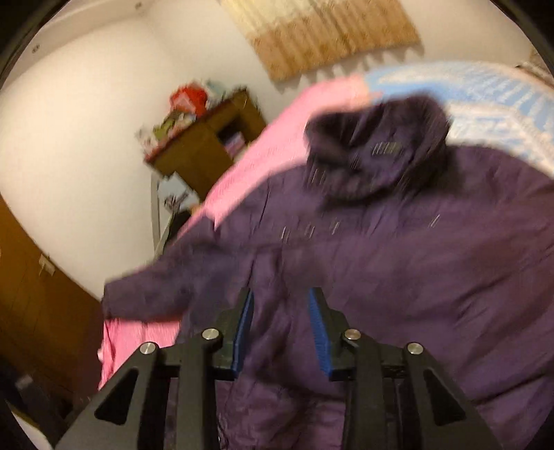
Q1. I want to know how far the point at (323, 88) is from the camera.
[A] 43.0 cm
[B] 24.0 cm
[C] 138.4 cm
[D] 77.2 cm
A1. D

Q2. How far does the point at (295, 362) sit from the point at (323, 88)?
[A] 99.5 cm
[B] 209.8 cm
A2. A

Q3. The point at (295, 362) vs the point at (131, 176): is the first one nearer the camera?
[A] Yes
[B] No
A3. A

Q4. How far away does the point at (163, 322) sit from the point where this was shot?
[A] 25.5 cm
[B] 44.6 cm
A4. A

